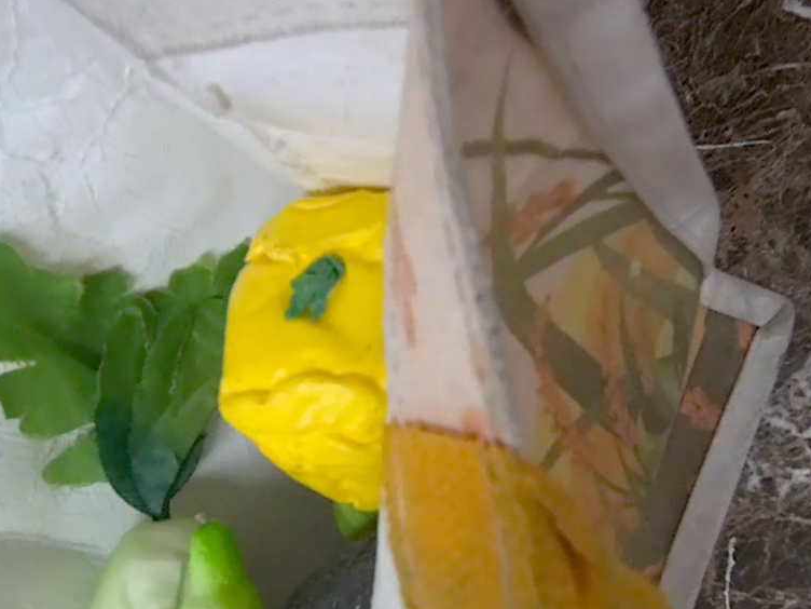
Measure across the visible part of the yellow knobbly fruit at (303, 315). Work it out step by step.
True size ≈ 5.7 cm
Edges: (301, 482), (306, 198)
Apparent size = √((306 − 301)² + (482 − 198)²) = 284 px
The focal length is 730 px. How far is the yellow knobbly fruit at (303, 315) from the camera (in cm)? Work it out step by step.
Depth = focal length × true size / apparent size = 730 × 5.7 / 284 = 14.7 cm
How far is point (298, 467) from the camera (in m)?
0.151
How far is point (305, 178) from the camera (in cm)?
17.4
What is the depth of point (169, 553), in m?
0.209
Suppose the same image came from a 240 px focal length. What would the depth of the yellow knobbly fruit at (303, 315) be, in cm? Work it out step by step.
Depth = focal length × true size / apparent size = 240 × 5.7 / 284 = 4.8 cm
